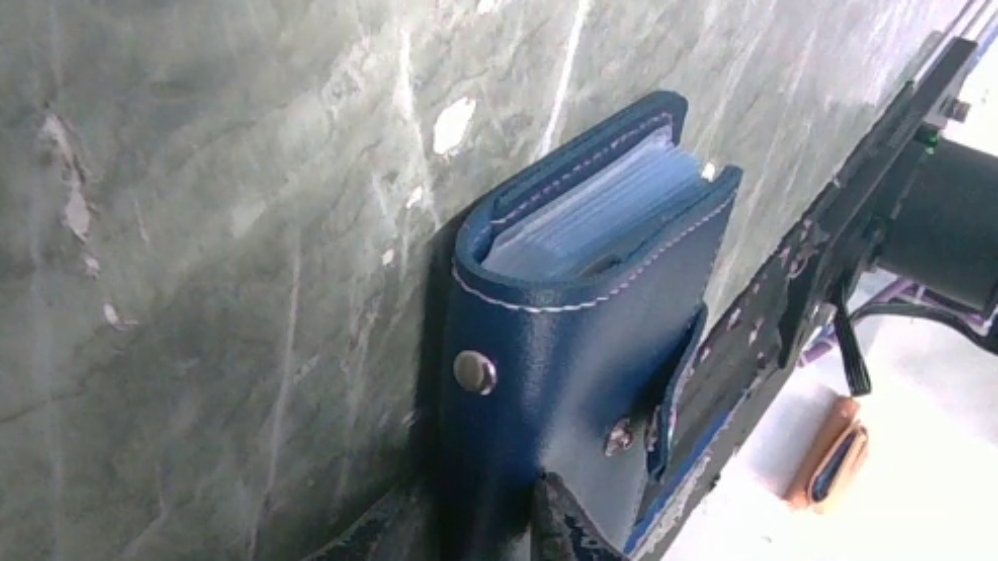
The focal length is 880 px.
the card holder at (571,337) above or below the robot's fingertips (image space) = above
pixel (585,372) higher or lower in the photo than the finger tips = higher
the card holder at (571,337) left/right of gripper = right
